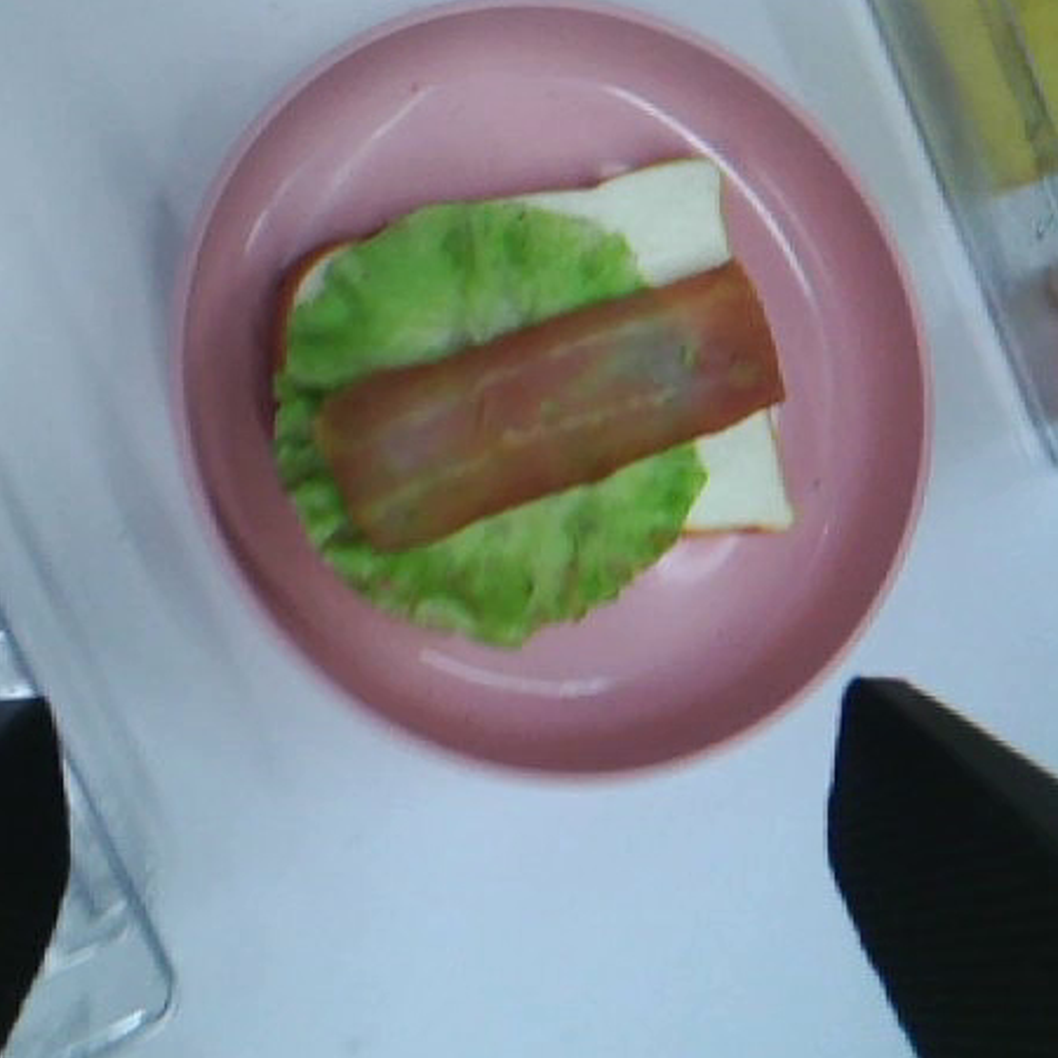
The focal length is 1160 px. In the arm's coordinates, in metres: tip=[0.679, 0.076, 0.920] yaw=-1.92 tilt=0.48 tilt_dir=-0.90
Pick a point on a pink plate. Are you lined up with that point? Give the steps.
Pink plate: pixel (490, 97)
Spot straight below the gripper: (231, 611)
Gap right in the image ≈ 0.066 m
Gap up in the image ≈ 0.141 m
Image right, in the arm's axes = (cos(yaw), sin(yaw)) = (cos(-1.92), sin(-1.92)) = (-0.342, -0.940)
Image up, in the arm's axes = (-sin(yaw), cos(yaw)) = (0.940, -0.342)
Move = gap right × image right + gap up × image up = 0.066 × (-0.342, -0.940) + 0.141 × (0.940, -0.342) = (0.110, -0.110) m
Goal = tip + move = (0.679, 0.076) + (0.110, -0.110) = (0.789, -0.034) m
Distance to move = √(0.110² + (-0.110)²) = 0.156 m
Lined up (within 0.02 m)? 0.156 ≥ 0.02, so no
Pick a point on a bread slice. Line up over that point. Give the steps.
Bread slice: pixel (664, 208)
Spot straight below the gripper: (231, 611)
Gap right in the image ≈ 0.111 m
Gap up in the image ≈ 0.111 m
Image right, in the arm's axes = (cos(yaw), sin(yaw)) = (cos(-1.92), sin(-1.92)) = (-0.342, -0.940)
Image up, in the arm's axes = (-sin(yaw), cos(yaw)) = (0.940, -0.342)
Move = gap right × image right + gap up × image up = 0.111 × (-0.342, -0.940) + 0.111 × (0.940, -0.342) = (0.066, -0.142) m
Goal = tip + move = (0.679, 0.076) + (0.066, -0.142) = (0.745, -0.066) m
Distance to move = √(0.066² + (-0.142)²) = 0.157 m
Lined up to begin with (within 0.02 m)? 0.157 ≥ 0.02, so no
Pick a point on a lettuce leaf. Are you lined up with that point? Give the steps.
Lettuce leaf: pixel (459, 273)
Spot straight below the gripper: (231, 611)
Gap right in the image ≈ 0.052 m
Gap up in the image ≈ 0.088 m
Image right, in the arm's axes = (cos(yaw), sin(yaw)) = (cos(-1.92), sin(-1.92)) = (-0.342, -0.940)
Image up, in the arm's axes = (-sin(yaw), cos(yaw)) = (0.940, -0.342)
Move = gap right × image right + gap up × image up = 0.052 × (-0.342, -0.940) + 0.088 × (0.940, -0.342) = (0.065, -0.079) m
Goal = tip + move = (0.679, 0.076) + (0.065, -0.079) = (0.744, -0.003) m
Distance to move = √(0.065² + (-0.079)²) = 0.102 m
Lined up (within 0.02 m)? 0.102 ≥ 0.02, so no
